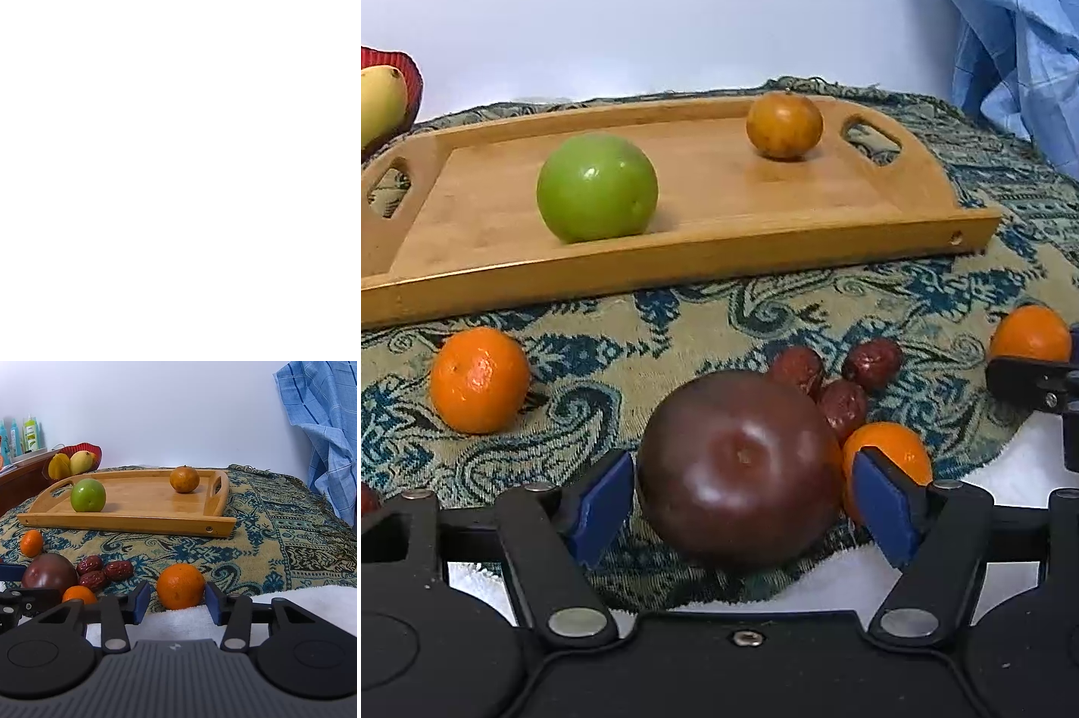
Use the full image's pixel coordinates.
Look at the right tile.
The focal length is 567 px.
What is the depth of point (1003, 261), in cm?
31.2
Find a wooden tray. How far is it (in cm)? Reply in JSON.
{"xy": [629, 280], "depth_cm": 26.1}
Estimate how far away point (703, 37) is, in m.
0.708
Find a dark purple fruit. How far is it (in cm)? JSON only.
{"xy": [741, 469], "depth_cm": 15.0}
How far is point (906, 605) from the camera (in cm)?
6.4
